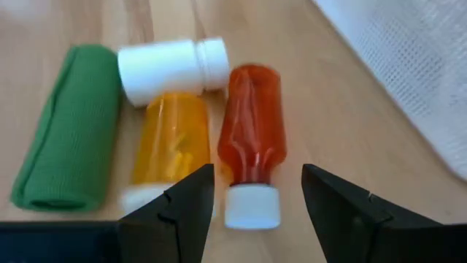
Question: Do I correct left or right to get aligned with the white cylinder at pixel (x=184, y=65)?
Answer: Left, as far as I can tell.

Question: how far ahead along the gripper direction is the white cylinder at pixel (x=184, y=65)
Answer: 5.6 cm along the approach axis.

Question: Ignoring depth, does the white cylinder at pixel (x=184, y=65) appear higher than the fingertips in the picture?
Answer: Yes.

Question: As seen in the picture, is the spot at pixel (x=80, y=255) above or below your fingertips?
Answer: The spot at pixel (x=80, y=255) appears below the fingertips in the picture.

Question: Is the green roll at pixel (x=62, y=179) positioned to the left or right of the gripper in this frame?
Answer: Left for the green roll at pixel (x=62, y=179).

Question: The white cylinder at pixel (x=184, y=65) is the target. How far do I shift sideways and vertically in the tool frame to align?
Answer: The gripper should go 4.2 cm to the left and 4.3 cm up.

